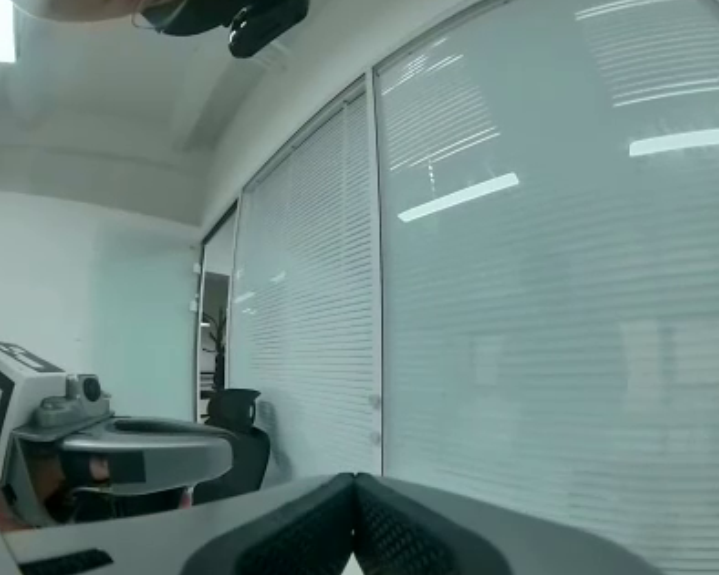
Looking at this photo, what's the depth of the surface at (174,137) (m)?
The surface at (174,137) is at a depth of 2.30 m.
If I'm looking through this camera, how far away is the surface at (156,338) (m)?
The surface at (156,338) has a depth from the camera of 1.86 m.
In this image, is the surface at (243,114) over 4 m away from the camera?
No.
Determine the distance from the surface at (360,125) to the surface at (156,338). Report lengths in m.
The real-world distance between the surface at (360,125) and the surface at (156,338) is approximately 2.07 m.
Estimate the distance from the camera to the surface at (360,125). Report lengths in m.
The distance between the lens and the surface at (360,125) is 0.99 m.
From where this photo was taken, how far away is the surface at (201,243) (m)?
The range from the camera to the surface at (201,243) is 2.28 m.
